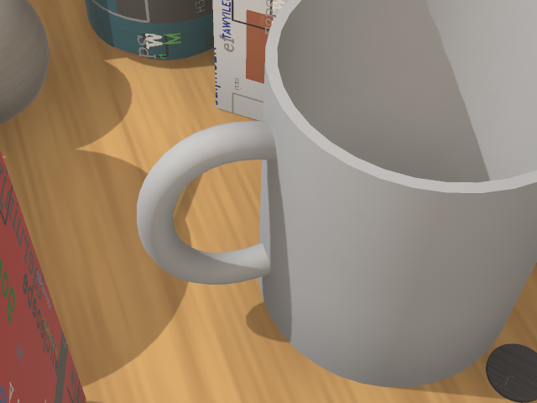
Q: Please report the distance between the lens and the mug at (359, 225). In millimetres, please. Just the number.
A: 194
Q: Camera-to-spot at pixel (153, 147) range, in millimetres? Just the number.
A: 310
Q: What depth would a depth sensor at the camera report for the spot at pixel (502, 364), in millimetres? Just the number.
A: 255
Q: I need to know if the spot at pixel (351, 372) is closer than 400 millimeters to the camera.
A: Yep
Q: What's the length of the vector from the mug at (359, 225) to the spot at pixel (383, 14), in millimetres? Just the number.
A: 78
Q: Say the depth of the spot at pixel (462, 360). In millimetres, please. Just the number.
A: 248
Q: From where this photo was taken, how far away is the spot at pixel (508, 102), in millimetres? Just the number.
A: 248
